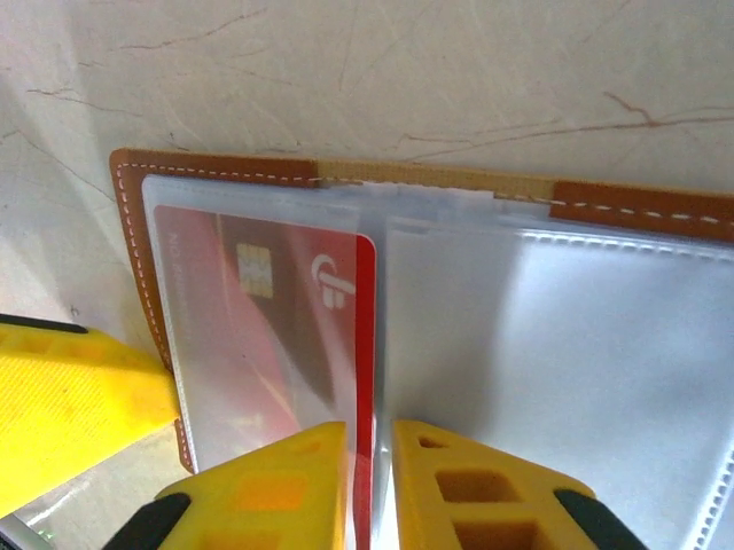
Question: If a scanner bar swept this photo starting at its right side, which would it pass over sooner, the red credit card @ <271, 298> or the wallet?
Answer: the wallet

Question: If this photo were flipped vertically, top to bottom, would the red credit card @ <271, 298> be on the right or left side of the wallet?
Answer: left

